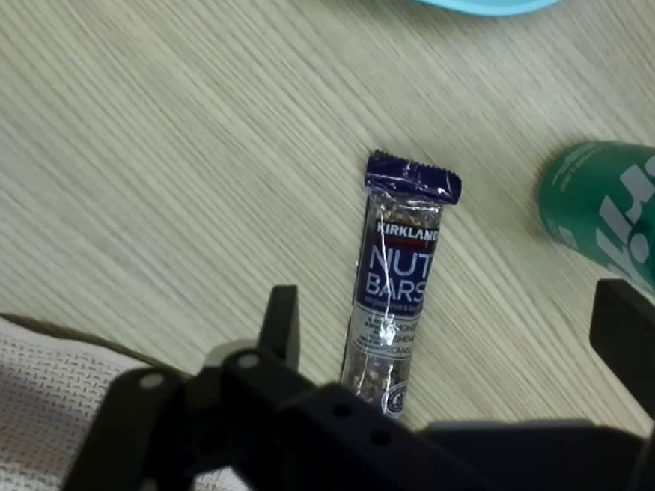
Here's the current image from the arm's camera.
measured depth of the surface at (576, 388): 309 millimetres
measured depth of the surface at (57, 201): 263 millimetres
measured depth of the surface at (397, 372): 274 millimetres
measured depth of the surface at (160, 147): 260 millimetres
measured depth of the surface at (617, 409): 315 millimetres
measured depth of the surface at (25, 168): 258 millimetres
